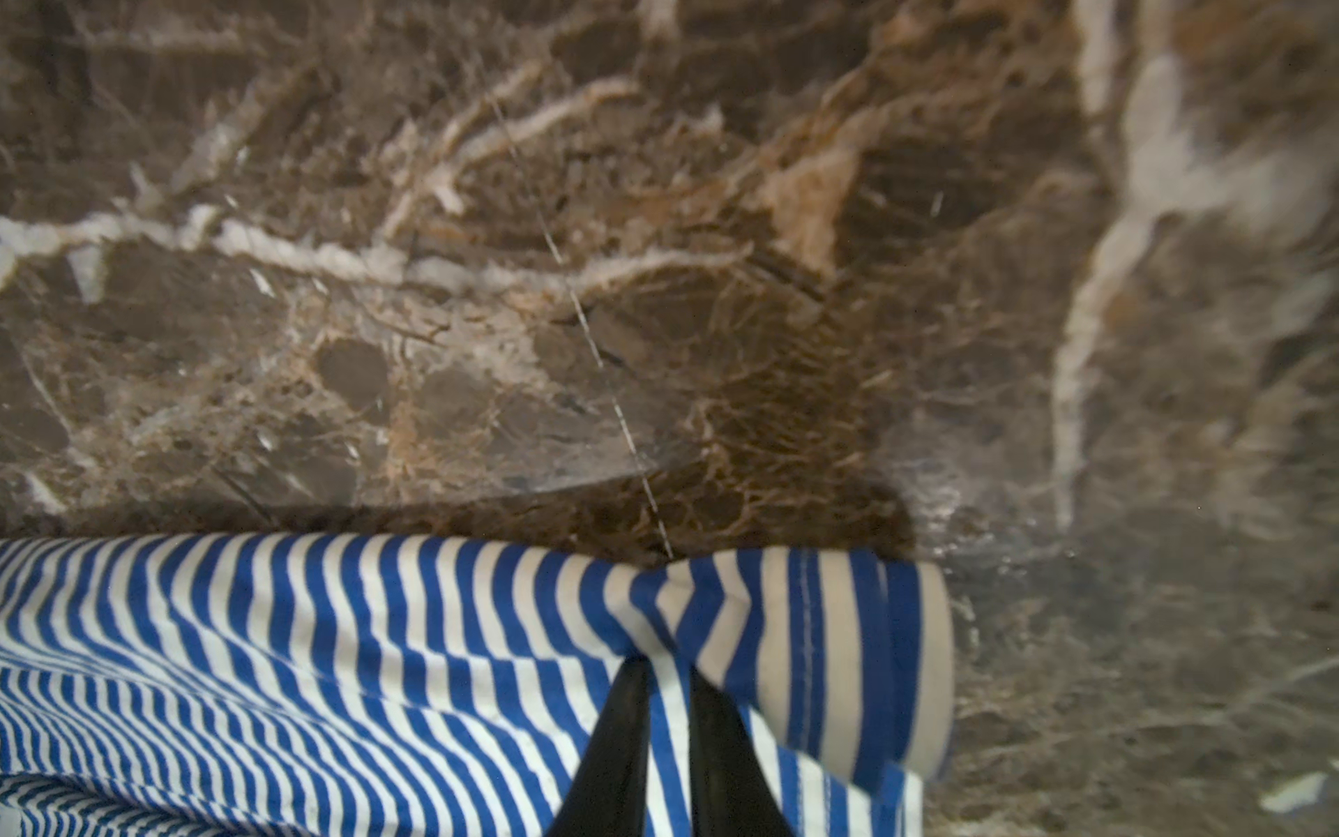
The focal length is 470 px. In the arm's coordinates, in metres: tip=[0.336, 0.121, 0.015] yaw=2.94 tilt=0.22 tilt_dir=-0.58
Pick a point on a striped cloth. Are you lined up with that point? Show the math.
Striped cloth: pixel (244, 684)
Going straight down, the gripper lands at: (670, 683)
Offset right in the picture ≈ -0.118 m
Offset up in the picture ≈ -0.028 m
Picture right, in the arm's axes = (cos(yaw), sin(yaw)) = (cos(2.94), sin(2.94)) = (-0.980, 0.200)
Picture up, in the arm's axes = (-sin(yaw), cos(yaw)) = (-0.200, -0.980)
Move = offset right × picture right + offset up × picture up = -0.118 × (-0.980, 0.200) + (-0.028) × (-0.200, -0.980) = (0.121, 0.004) m
New position = tip + move = (0.336, 0.121) + (0.121, 0.004) = (0.457, 0.125) m
Distance to move = √(0.121² + 0.004²) = 0.121 m
Lined up (within 0.02 m)? 0.121 ≥ 0.02, so no
